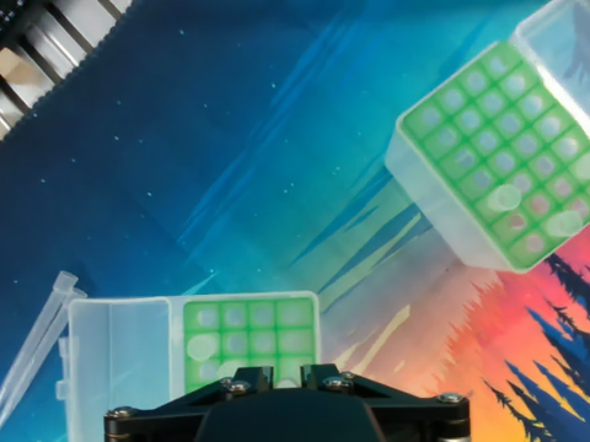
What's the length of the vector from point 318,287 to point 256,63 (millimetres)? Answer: around 207 mm
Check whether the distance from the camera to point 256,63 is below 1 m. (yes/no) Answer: yes
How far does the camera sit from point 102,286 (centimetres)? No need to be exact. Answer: around 49 cm
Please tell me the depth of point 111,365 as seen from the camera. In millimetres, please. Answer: around 484 mm
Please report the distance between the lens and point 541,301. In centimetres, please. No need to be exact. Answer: around 47 cm
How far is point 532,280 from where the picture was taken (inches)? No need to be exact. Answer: around 19 in
